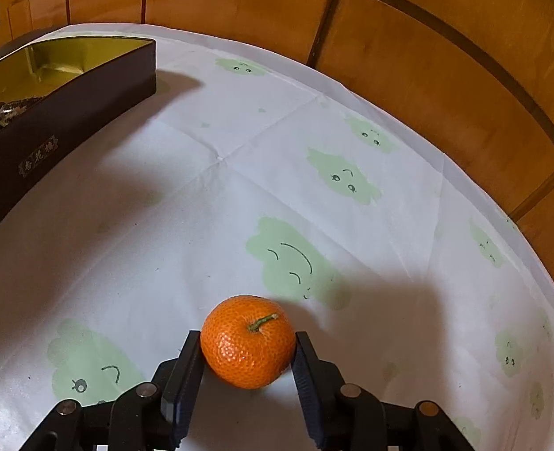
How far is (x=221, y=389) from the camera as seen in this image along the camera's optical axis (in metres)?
0.106

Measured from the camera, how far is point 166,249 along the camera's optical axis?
0.138 m

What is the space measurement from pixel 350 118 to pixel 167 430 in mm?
310

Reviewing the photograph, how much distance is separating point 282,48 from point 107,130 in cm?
30.8

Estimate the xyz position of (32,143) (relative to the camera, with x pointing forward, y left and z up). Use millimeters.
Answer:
(115, 150, 60)

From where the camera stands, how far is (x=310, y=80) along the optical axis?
0.316 metres

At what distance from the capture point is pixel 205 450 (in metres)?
0.087

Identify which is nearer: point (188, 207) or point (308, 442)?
point (308, 442)

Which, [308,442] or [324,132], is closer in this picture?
[308,442]

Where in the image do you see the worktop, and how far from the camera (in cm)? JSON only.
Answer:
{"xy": [208, 177], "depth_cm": 17.5}

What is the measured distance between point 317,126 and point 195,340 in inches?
8.70

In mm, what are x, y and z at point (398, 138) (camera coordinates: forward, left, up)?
(294, -147, 108)

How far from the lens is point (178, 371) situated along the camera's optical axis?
0.080m

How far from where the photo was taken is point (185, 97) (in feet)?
0.740

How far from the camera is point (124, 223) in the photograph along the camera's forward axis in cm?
13.9

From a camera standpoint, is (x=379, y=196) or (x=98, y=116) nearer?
(x=98, y=116)

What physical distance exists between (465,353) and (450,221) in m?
0.131

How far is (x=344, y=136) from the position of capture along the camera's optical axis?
10.06 inches
